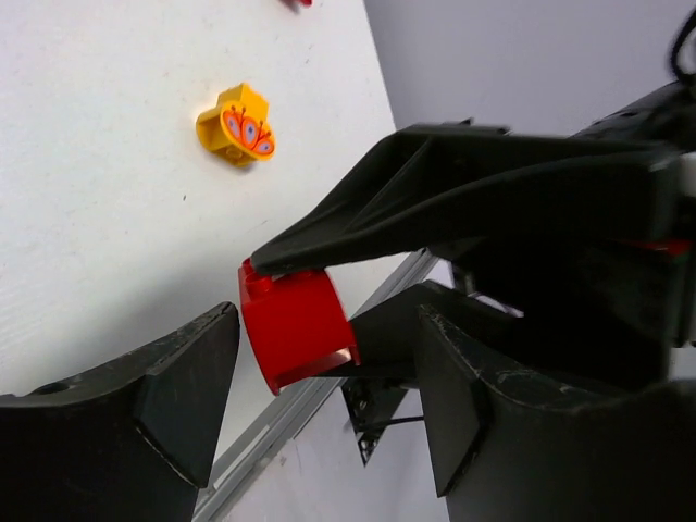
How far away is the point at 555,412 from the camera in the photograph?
5.0 centimetres

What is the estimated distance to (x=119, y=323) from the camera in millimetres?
290

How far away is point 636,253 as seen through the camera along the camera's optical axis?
117 millimetres

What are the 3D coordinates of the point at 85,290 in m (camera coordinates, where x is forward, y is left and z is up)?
(0.273, 0.164, -0.017)

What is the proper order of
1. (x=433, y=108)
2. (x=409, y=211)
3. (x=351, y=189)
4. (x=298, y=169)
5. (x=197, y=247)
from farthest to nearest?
1. (x=433, y=108)
2. (x=298, y=169)
3. (x=197, y=247)
4. (x=351, y=189)
5. (x=409, y=211)

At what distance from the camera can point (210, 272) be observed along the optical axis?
357 mm

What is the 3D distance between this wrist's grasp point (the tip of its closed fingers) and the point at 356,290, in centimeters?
39.6

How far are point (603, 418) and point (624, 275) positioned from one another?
3.87 inches

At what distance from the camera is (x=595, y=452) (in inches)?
1.87

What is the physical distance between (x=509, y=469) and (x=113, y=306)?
0.940 ft

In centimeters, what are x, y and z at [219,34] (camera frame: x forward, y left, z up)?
(38.1, 10.9, 20.8)

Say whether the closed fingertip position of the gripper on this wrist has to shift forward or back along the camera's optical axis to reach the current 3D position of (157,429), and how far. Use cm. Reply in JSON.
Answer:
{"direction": "back", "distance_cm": 6.6}

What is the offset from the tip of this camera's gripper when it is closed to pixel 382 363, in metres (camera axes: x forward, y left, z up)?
(0.012, -0.021, -0.021)

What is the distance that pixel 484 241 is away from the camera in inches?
6.51

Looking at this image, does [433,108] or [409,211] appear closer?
[409,211]

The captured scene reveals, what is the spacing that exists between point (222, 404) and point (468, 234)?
9.0cm

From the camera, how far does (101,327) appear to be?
0.920 ft

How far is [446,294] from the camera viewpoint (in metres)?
0.188

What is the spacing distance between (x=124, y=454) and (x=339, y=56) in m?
0.565

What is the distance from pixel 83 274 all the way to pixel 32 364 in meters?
0.060

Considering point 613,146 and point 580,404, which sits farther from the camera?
point 613,146

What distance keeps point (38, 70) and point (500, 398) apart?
31.7 cm

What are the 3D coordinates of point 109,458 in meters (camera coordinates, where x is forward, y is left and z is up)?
(0.067, 0.036, -0.031)

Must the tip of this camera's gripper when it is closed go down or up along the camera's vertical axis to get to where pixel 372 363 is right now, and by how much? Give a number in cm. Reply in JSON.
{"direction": "down", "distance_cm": 2.1}

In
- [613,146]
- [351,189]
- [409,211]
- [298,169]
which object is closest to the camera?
[613,146]

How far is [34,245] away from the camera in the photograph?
0.251 m

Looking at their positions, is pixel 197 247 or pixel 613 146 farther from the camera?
pixel 197 247
